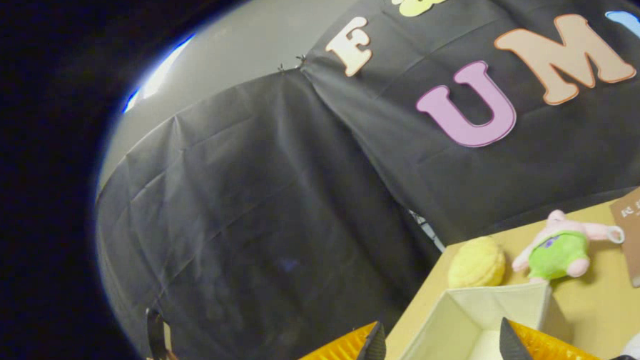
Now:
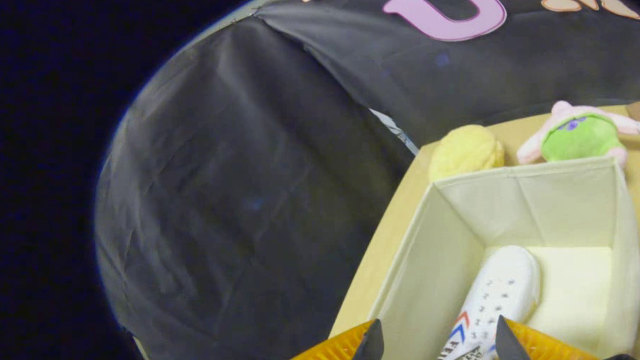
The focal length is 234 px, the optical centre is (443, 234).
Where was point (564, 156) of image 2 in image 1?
[540, 268]
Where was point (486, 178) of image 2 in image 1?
[476, 291]
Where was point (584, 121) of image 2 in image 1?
[558, 239]
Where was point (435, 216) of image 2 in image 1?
[446, 309]
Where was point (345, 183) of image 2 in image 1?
[383, 271]
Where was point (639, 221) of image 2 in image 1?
[596, 310]
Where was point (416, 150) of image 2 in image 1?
[442, 248]
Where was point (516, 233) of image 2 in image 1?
[500, 323]
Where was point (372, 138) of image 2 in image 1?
[407, 234]
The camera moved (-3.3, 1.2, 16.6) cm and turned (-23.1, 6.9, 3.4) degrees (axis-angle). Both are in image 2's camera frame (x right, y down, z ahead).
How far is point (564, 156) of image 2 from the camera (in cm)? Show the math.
Match in image 1: (540, 268)
Lens distortion: too large to triangulate
Depth ≈ 29.5 cm
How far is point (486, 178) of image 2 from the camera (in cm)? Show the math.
Match in image 1: (476, 291)
Lens distortion: too large to triangulate
Depth ≈ 22.0 cm
